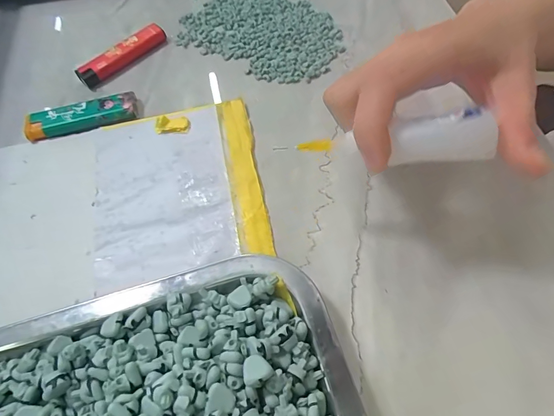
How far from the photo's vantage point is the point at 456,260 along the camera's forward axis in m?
0.22

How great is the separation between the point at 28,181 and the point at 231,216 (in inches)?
5.89

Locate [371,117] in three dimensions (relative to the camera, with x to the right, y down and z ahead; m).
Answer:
(0.042, -0.040, 0.171)

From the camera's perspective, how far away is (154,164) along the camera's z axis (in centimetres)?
26.4

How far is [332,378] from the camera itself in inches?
7.24

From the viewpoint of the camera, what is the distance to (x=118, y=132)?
283 millimetres

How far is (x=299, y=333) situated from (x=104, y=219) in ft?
0.48

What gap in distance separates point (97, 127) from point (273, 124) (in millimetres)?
132

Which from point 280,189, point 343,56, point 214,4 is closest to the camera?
point 280,189

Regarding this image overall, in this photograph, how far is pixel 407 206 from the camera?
0.793 ft

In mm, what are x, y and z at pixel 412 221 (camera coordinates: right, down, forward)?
(84, 9, 237)

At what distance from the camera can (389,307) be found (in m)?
0.21

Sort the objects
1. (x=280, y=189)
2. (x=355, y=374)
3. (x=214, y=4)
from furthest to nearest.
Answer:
(x=214, y=4)
(x=280, y=189)
(x=355, y=374)

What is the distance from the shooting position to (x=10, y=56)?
0.34 m

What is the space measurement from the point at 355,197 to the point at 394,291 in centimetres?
6.5

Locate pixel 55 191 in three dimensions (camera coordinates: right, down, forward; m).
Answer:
(-0.151, -0.011, 0.261)

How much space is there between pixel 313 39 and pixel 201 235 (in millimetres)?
193

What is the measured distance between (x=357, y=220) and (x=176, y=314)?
0.12m

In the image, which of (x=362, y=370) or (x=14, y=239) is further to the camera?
(x=14, y=239)

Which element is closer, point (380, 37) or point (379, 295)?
point (379, 295)

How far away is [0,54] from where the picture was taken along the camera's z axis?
0.35 metres

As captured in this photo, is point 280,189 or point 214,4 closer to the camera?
point 280,189

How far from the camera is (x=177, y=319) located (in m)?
0.19
